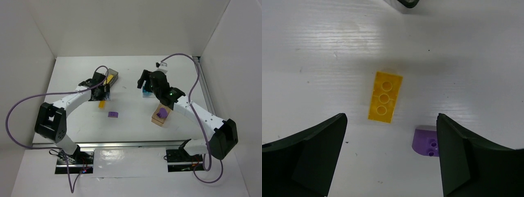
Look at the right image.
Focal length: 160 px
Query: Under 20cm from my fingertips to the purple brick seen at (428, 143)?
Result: Yes
